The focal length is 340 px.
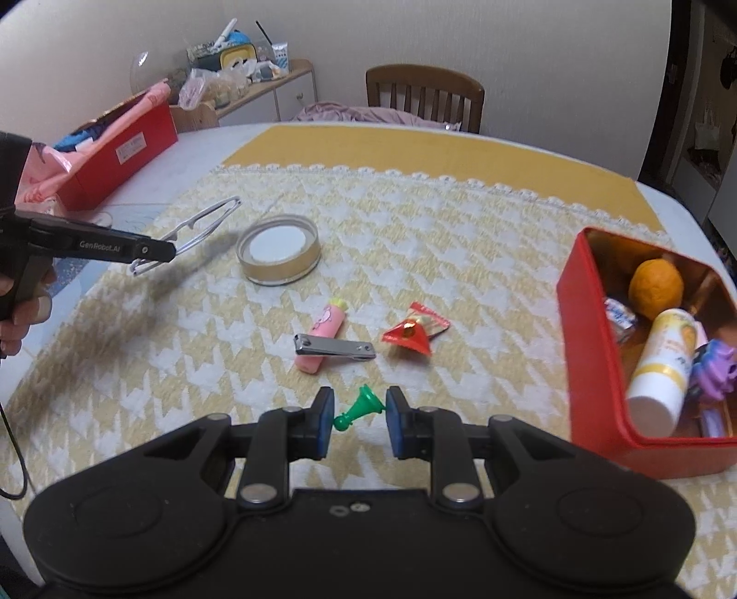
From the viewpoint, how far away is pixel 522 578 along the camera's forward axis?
0.04 meters

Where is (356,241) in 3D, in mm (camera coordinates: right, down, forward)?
(-4, -72, 329)

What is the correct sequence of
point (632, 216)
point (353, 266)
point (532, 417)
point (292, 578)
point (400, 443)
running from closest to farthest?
1. point (292, 578)
2. point (400, 443)
3. point (532, 417)
4. point (353, 266)
5. point (632, 216)

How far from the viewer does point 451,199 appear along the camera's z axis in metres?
0.37

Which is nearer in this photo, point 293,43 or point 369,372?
point 369,372

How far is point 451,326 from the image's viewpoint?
0.26 m

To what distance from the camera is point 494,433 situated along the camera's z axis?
8.5 cm

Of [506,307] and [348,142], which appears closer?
[506,307]

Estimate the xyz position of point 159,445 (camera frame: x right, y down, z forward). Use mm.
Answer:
(-49, 32, 69)

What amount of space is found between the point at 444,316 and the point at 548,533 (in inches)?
8.92

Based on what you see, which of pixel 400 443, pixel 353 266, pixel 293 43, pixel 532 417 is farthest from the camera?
pixel 293 43

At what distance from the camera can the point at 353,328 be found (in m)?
0.26

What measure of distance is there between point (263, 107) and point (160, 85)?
0.35m

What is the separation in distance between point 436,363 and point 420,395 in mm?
27

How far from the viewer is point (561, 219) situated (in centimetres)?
34.3

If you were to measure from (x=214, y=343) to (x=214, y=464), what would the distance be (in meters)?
0.21

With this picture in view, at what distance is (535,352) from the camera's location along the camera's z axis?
23.4 centimetres

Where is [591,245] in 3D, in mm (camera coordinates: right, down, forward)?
(197, -59, 241)

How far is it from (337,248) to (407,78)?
3.210 ft

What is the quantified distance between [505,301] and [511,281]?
26 mm

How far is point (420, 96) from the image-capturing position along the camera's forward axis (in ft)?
3.25

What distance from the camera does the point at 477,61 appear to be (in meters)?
0.87
